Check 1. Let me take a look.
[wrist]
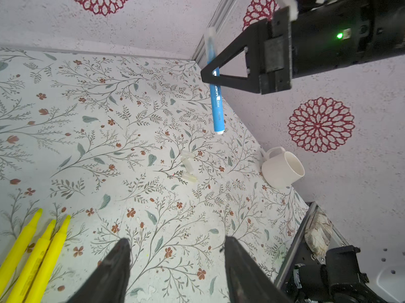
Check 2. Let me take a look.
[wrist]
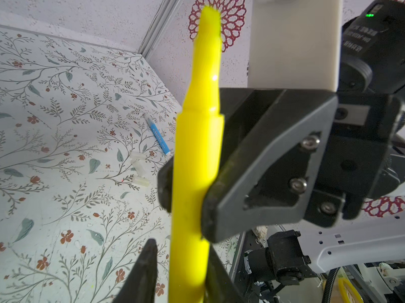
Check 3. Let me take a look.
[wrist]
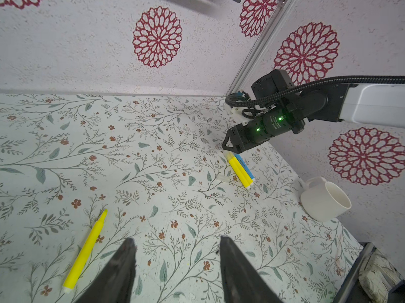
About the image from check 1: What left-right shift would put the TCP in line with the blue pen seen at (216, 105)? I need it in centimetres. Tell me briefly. My estimate is 4.6 cm right.
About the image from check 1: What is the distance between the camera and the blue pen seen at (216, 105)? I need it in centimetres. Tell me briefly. Close to 22.7 cm.
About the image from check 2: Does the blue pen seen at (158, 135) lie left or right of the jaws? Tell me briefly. That's left.
